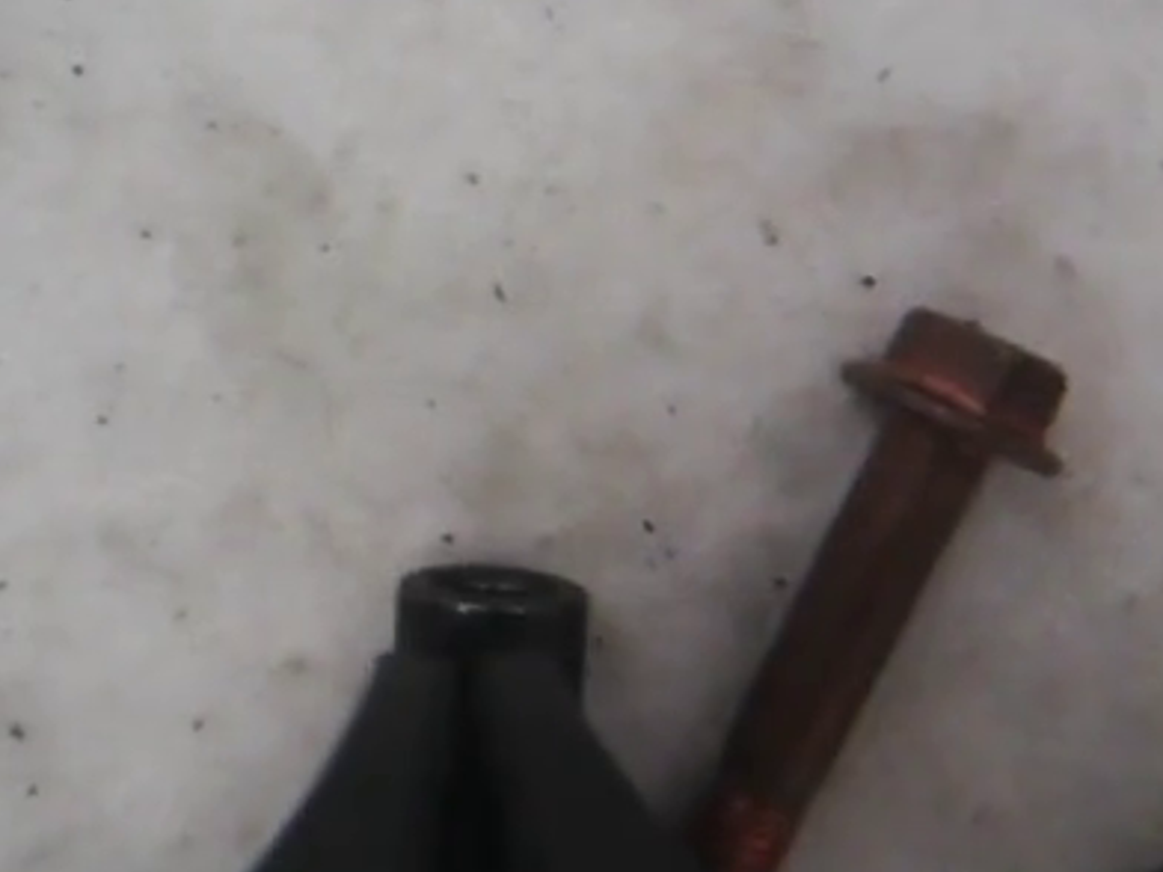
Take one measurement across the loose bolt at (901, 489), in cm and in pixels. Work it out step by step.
Real size ~ 4.9 cm
Edges: (715, 762), (1002, 341)
Size in pixels = sqrt((1002 - 715)**2 + (762 - 341)**2) = 510 px
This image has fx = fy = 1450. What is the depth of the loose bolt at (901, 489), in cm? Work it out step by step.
Distance = focal length * real size / size in pixels = 1450 * 4.9 / 510 = 13.9 cm
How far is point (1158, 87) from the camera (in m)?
0.142
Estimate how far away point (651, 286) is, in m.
0.143
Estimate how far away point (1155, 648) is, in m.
0.144
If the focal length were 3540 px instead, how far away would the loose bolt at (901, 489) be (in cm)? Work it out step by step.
Distance = focal length * real size / size in pixels = 3540 * 4.9 / 510 = 34.0 cm
